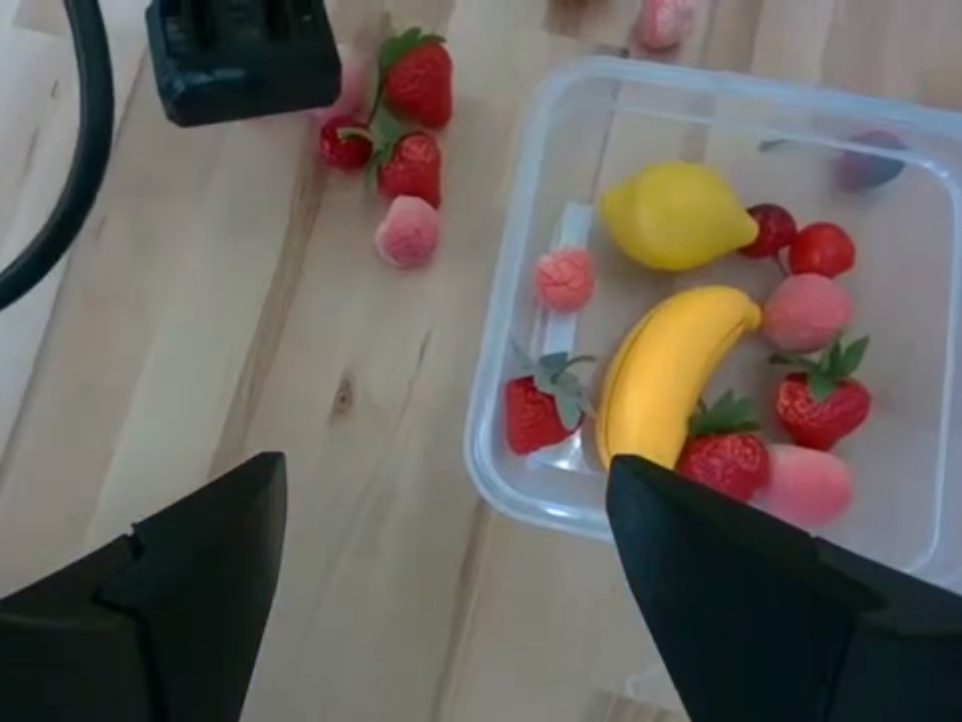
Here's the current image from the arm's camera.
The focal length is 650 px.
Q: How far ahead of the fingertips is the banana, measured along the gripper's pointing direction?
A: Around 143 mm
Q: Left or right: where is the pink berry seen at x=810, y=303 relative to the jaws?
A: Right
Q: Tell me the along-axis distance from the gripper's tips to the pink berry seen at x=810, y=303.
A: Around 153 mm
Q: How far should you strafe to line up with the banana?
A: Right: 100 mm
